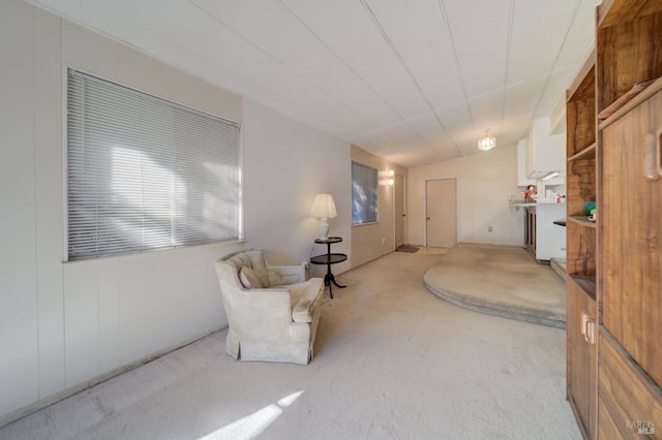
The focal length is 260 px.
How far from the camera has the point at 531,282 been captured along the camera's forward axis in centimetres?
340

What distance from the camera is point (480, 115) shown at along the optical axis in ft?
13.1

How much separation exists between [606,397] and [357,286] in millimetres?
3071

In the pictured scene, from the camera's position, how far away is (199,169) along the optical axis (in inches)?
97.3

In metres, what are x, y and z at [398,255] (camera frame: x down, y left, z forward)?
(0.87, -1.66, 6.29)

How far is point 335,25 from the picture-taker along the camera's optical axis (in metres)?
1.81

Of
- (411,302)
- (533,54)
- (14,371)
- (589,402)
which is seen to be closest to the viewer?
(589,402)

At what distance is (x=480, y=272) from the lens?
400cm

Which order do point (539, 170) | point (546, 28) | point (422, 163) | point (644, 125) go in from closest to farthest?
1. point (644, 125)
2. point (546, 28)
3. point (539, 170)
4. point (422, 163)

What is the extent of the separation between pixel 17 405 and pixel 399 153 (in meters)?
6.11

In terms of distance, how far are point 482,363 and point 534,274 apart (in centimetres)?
256

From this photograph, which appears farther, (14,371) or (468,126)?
(468,126)

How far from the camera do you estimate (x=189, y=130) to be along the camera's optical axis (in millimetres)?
2395

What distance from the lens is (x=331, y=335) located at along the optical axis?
248cm

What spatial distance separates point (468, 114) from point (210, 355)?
177 inches

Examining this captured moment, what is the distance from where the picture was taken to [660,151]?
0.71 meters

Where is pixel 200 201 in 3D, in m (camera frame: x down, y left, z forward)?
(-0.18, 1.27, 2.49)

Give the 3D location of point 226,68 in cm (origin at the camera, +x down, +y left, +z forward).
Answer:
(-133, 92, 225)

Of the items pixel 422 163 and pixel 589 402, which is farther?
pixel 422 163

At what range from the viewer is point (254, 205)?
296cm

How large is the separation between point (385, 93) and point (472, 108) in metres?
1.63

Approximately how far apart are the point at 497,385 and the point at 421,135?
4.04 m

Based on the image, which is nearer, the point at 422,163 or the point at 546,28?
the point at 546,28
